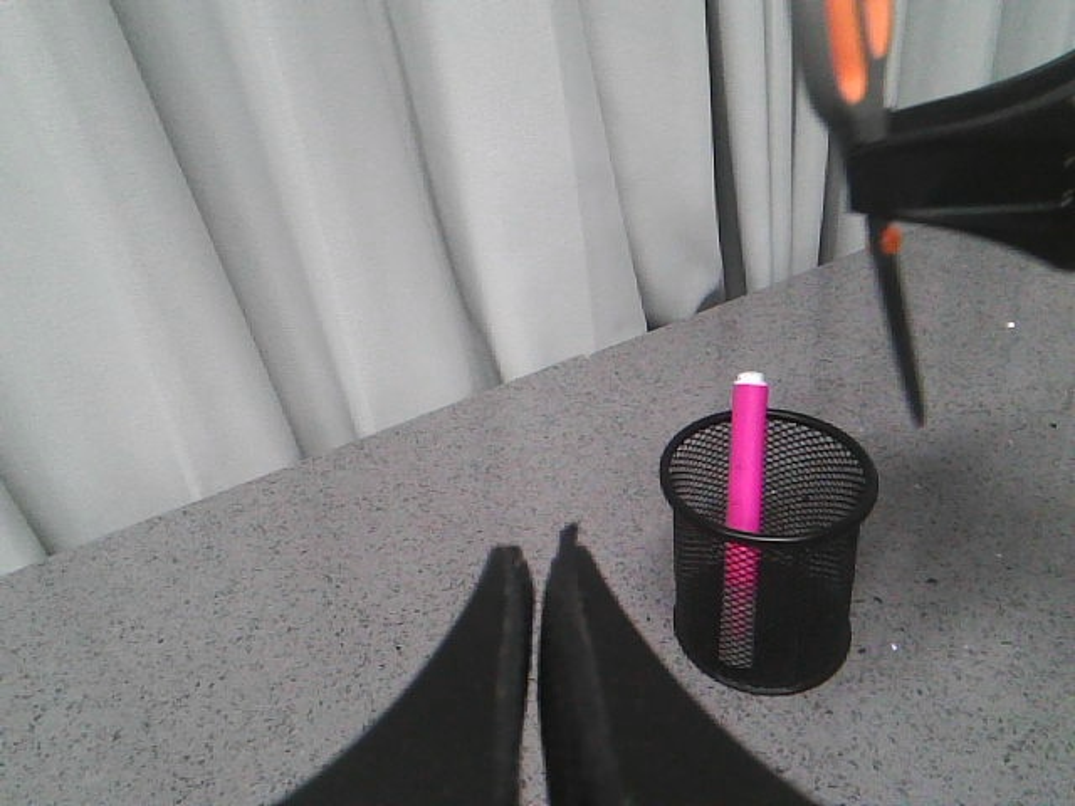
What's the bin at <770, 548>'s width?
73 mm

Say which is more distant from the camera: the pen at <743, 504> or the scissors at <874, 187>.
the pen

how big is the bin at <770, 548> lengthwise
125 mm

